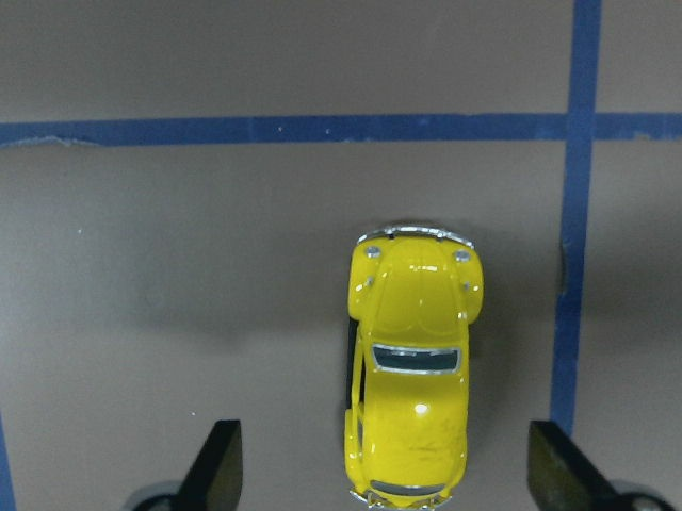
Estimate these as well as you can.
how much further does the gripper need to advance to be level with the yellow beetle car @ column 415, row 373 about 7 mm
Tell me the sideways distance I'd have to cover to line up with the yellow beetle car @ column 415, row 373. 11 mm right
